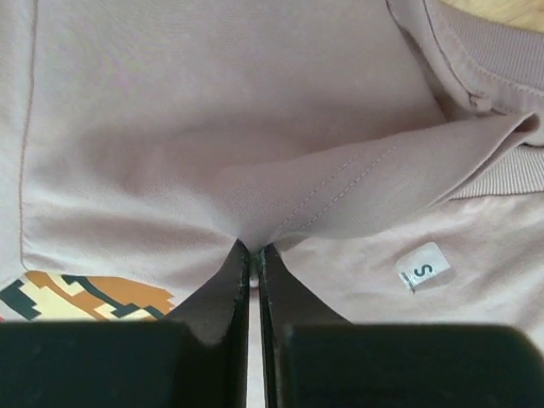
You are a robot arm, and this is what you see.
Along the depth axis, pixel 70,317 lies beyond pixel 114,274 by 43 mm.
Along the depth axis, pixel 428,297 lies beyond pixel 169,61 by 43 mm.
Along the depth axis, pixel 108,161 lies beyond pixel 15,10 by 28 mm.
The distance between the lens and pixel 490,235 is 167 mm.
